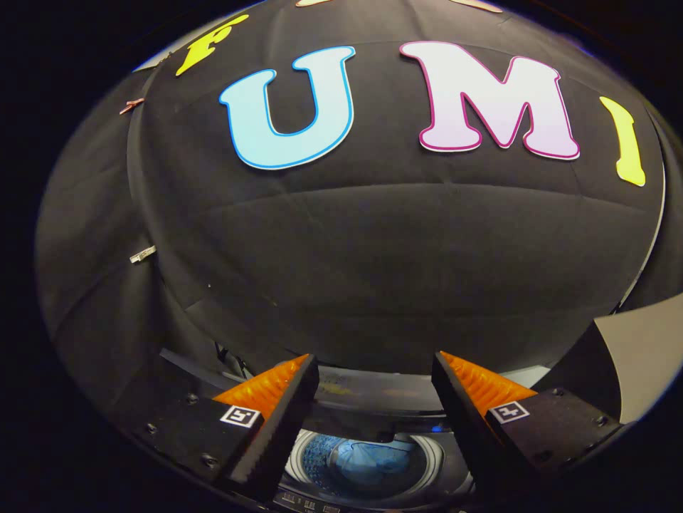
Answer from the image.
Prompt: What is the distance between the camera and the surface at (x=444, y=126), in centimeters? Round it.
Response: 33 centimeters.

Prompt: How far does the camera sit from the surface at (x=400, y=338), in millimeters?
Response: 624 millimeters.

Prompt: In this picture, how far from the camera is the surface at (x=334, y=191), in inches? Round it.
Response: 18 inches.

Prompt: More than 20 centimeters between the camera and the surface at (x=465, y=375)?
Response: No.

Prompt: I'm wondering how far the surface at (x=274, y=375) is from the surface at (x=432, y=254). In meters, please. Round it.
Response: 0.42 meters.

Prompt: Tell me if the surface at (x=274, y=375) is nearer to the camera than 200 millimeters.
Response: Yes.

